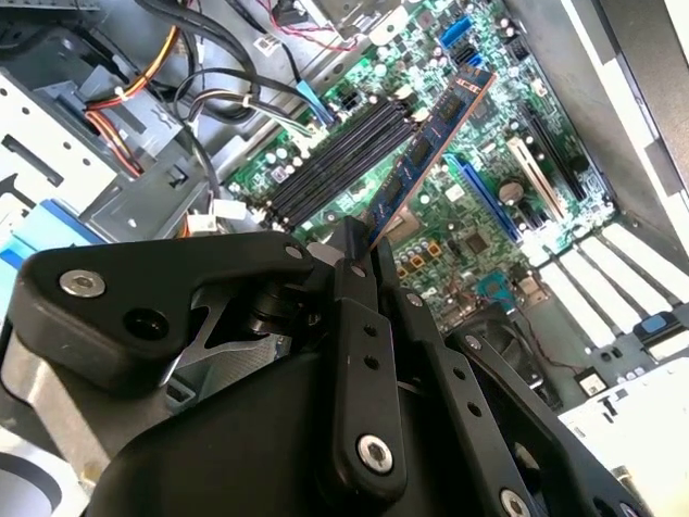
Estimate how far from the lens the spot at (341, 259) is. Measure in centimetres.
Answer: The spot at (341, 259) sits 12.6 cm from the camera.
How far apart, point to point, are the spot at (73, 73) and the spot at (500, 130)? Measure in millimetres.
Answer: The segment joining the spot at (73, 73) and the spot at (500, 130) has a length of 309 mm.
